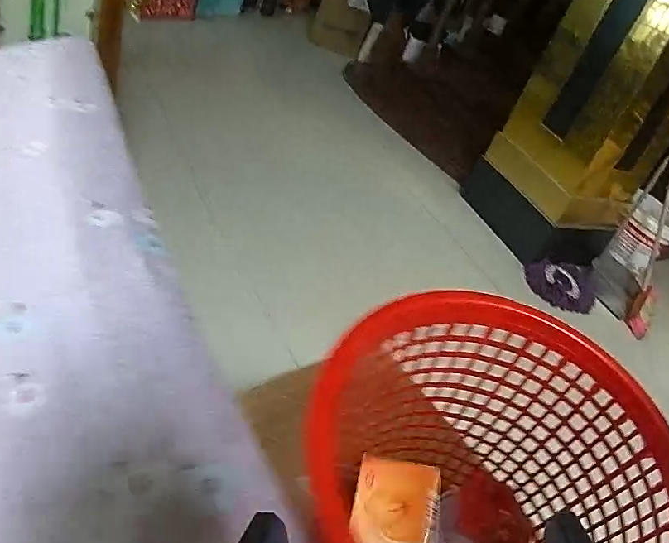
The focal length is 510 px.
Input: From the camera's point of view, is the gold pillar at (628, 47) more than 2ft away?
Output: Yes
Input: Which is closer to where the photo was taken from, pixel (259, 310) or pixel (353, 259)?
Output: Pixel (259, 310)
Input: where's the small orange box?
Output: in the red basket
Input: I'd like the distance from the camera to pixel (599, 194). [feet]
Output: ~5.7ft
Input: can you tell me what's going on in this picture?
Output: it's a view down into a room with a pale tiled floor, a red mesh basket in front, a light flowery cloth surface on the left and a shiny gold and black pillar on the right.
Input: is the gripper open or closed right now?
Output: it looks open, with its two dark tips spread apart.
